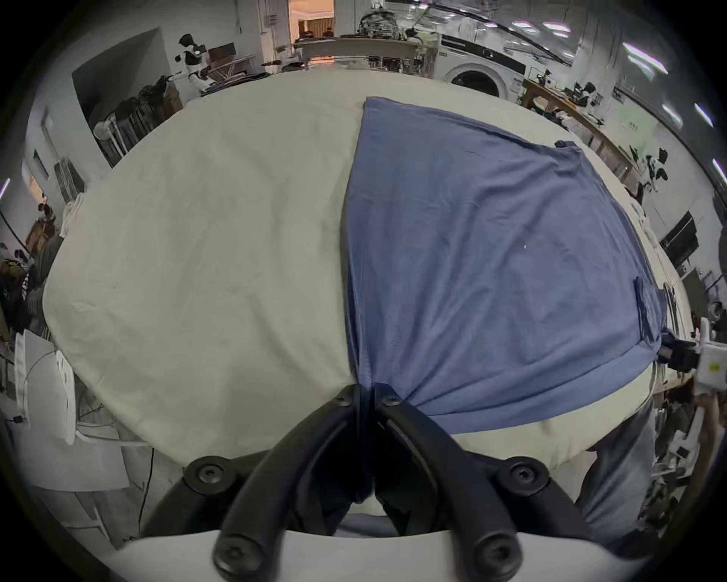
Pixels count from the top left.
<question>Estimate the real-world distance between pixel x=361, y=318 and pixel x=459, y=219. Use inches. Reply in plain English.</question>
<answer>The estimated distance from pixel x=459, y=219 to pixel x=361, y=318 is 5.6 inches.</answer>
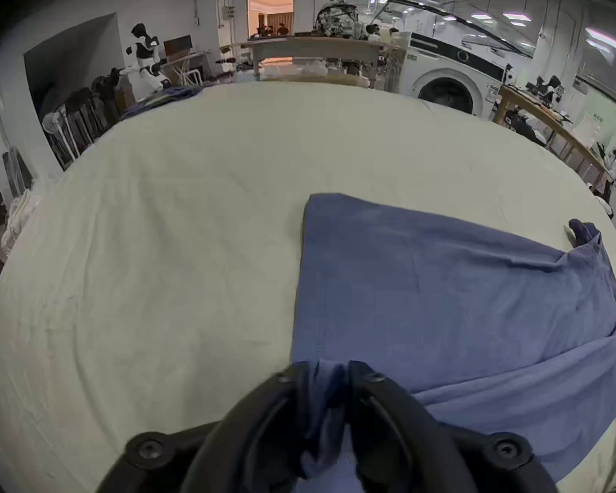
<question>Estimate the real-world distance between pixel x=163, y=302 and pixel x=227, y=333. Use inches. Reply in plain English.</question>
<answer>The estimated distance from pixel x=227, y=333 to pixel x=163, y=302 is 2.5 inches.</answer>
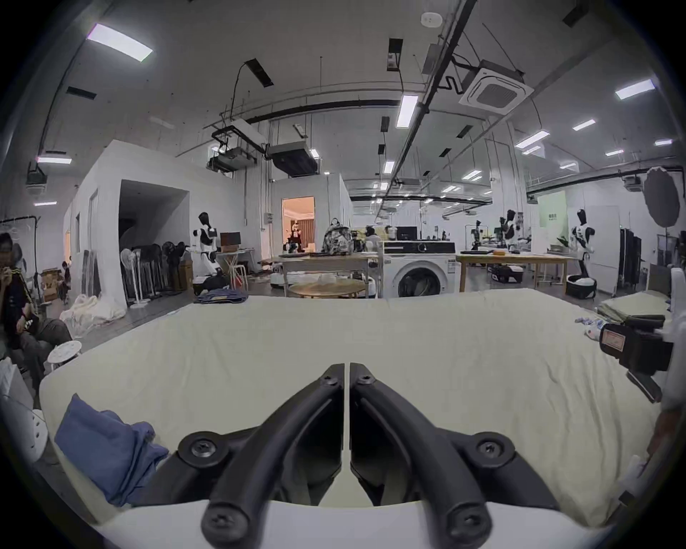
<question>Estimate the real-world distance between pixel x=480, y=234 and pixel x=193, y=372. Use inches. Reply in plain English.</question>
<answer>The estimated distance from pixel x=193, y=372 to pixel x=480, y=234 is 299.8 inches.</answer>
